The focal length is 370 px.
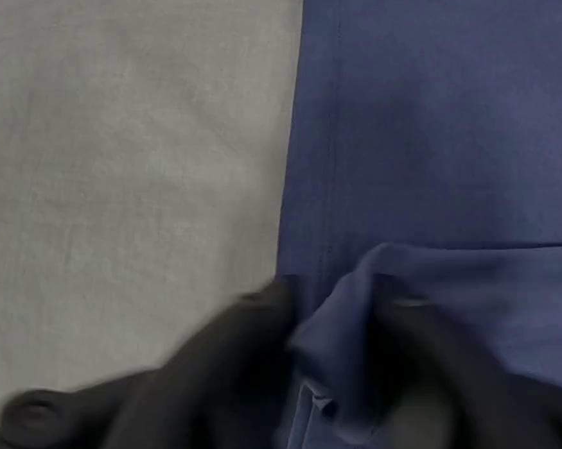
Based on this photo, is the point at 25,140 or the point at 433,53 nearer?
the point at 433,53

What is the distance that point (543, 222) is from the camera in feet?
0.449

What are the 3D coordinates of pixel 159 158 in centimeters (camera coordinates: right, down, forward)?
(-5.7, -2.8, 16.4)

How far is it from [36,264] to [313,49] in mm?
183

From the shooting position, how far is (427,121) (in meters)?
0.156

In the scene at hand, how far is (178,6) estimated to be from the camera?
0.614 feet

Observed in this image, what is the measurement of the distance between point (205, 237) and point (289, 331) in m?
0.057

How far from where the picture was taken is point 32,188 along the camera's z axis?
179 millimetres

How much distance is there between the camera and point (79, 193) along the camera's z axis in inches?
6.70

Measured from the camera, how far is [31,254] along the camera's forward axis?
16.9 centimetres

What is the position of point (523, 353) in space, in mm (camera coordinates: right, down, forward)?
(99, 64, 131)

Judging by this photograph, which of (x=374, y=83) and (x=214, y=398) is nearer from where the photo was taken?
(x=214, y=398)

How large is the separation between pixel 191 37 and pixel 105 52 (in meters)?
0.061

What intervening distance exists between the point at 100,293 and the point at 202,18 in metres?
0.154

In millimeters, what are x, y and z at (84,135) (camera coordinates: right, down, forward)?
(-108, -41, 178)

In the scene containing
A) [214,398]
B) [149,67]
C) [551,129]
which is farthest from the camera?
[149,67]

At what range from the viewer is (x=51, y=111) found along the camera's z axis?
0.624 ft

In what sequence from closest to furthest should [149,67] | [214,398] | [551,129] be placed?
[214,398], [551,129], [149,67]

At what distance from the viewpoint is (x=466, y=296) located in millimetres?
141

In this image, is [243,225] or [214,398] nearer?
[214,398]

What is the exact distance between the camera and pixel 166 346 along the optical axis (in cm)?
14.4

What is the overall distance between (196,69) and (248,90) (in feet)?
0.111

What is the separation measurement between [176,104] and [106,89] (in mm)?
52
